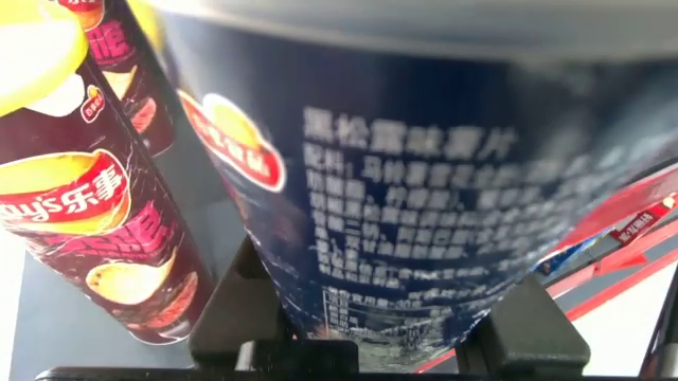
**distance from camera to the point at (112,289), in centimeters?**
17.5 cm

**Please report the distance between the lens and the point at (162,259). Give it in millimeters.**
184 mm

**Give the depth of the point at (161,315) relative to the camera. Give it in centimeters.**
20.8 cm

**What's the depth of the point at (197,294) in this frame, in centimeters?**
22.6 cm

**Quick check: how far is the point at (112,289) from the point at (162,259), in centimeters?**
2.7 cm

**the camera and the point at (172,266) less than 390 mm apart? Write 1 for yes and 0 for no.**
1

